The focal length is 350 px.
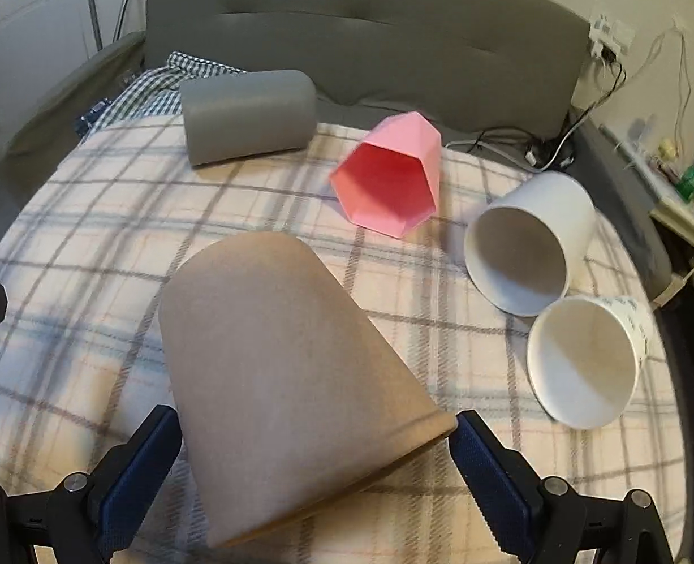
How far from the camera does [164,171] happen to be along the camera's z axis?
0.805 ft

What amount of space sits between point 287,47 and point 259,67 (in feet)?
0.30

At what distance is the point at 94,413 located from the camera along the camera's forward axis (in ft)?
0.42

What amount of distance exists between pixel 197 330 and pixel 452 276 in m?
0.17

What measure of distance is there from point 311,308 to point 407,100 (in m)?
0.85

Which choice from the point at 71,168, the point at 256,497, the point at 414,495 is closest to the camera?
the point at 256,497

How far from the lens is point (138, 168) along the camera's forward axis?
24.5cm

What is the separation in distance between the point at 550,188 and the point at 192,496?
263 millimetres

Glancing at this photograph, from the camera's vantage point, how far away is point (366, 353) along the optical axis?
0.10 meters

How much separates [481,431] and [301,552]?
3.61 inches

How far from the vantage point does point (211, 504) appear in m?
0.07

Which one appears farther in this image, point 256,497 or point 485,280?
point 485,280

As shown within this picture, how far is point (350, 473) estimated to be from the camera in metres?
0.07

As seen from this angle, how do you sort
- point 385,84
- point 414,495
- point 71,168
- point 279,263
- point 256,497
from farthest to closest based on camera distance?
point 385,84 > point 71,168 > point 414,495 > point 279,263 > point 256,497

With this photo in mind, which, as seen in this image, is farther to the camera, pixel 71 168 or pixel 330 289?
pixel 71 168

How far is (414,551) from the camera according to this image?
0.12 metres

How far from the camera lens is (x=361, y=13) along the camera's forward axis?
0.65 meters

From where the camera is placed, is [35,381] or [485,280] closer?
[35,381]

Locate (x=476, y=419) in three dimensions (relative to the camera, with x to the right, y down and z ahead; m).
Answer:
(0.042, 0.043, 0.099)

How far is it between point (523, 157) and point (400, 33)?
0.43 meters

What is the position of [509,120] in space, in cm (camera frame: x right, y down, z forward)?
(43.3, -43.0, 77.6)

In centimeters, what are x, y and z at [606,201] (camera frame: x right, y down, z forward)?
(57.7, -19.1, 60.0)

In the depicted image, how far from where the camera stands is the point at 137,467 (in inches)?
2.68
